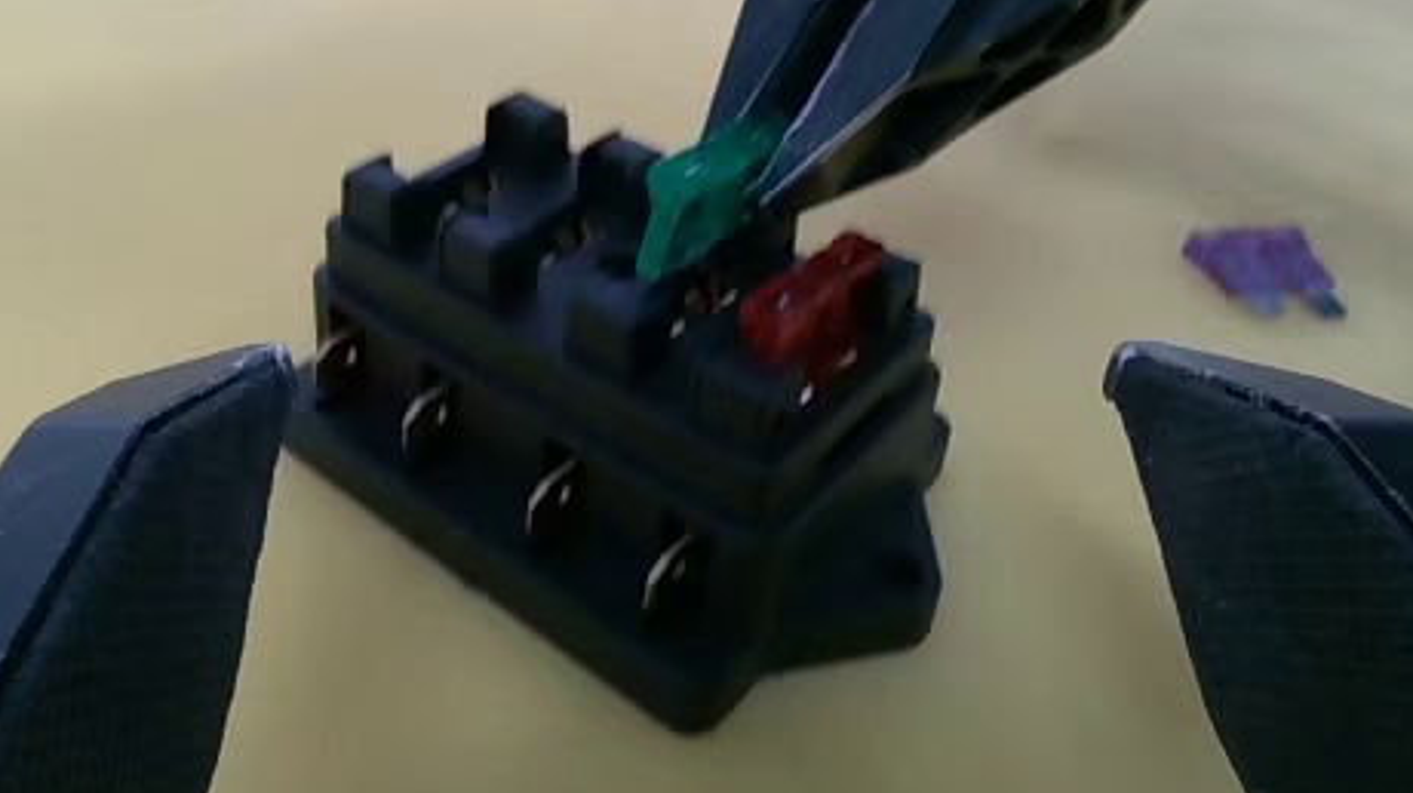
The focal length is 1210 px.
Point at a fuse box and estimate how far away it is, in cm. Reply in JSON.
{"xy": [634, 444], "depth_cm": 12.2}
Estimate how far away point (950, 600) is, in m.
0.13
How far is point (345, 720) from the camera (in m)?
0.12
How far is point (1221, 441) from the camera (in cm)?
8.6
